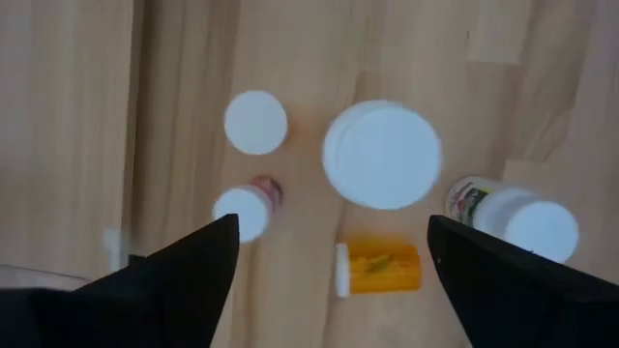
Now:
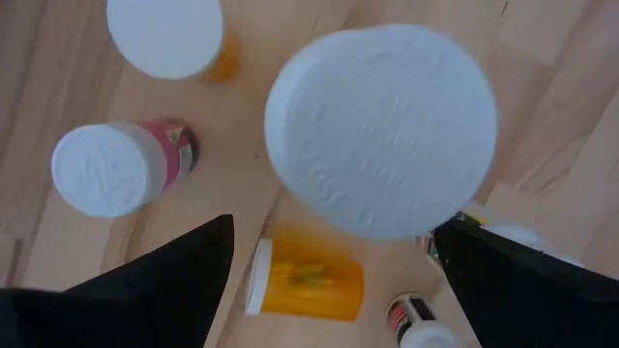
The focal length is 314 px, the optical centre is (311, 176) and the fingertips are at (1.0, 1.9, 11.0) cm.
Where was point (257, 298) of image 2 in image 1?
[345, 285]
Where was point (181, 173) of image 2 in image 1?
[277, 209]
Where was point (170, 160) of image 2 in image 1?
[273, 202]
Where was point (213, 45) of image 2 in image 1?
[283, 129]
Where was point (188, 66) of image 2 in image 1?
[273, 144]
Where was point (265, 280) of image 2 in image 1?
[348, 272]
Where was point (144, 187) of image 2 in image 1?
[265, 219]
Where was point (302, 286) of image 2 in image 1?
[376, 271]
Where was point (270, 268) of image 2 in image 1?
[349, 263]
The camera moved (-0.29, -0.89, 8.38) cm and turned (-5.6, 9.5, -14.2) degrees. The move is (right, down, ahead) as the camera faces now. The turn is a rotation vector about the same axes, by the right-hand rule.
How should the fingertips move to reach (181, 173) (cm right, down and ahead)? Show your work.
In image 1: (277, 209)
Lens distortion: small
Corrected for the turn = (277, 209) rotated by (5.6, -9.5, 14.2) degrees = (220, 163)
Parallax in x = 220 - 181 = 39 px
Pixels from centre = 220 - 311 = -91 px
Depth = (focal length · move right - pixels from centre · move ahead) / parallax = (314 · (-0.29) - (-91) · 8.38) / 39 = (-91.06 - (-762.58)) / 39 = 671.52 / 39 = 17.2 cm
Right of the camera = (x - centre x) · depth / focal length = (181 - 311) · 17.2 / 314 = -7.1 cm
Down from the camera = (y - centre y) · depth / focal length = (173 - 176) · 17.2 / 314 = -0.2 cm
Offset = (right, down, depth) - fingertips = (-7.1, -0.2, 17.2) - (1.0, 1.9, 11.0) = (-8.1, -2.1, 6.2) cm
Would closing now pinch that exact spot? no
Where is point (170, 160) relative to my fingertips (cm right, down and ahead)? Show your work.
In image 1: (273, 202)
Lens distortion: small
Corrected for the turn = (273, 202) rotated by (5.6, -9.5, 14.2) degrees = (218, 155)
Parallax in x = 218 - 170 = 48 px
Pixels from centre = 218 - 311 = -93 px
Depth = (focal length · move right - pixels from centre · move ahead) / parallax = (314 · (-0.29) - (-93) · 8.38) / 48 = (-91.06 - (-779.34)) / 48 = 688.28 / 48 = 14.3 cm
Right of the camera = (x - centre x) · depth / focal length = (170 - 311) · 14.3 / 314 = -6.4 cm
Down from the camera = (y - centre y) · depth / focal length = (160 - 176) · 14.3 / 314 = -0.7 cm
Offset = (right, down, depth) - fingertips = (-6.4, -0.7, 14.3) - (1.0, 1.9, 11.0) = (-7.4, -2.6, 3.3) cm
Would closing now pinch that exact spot? no
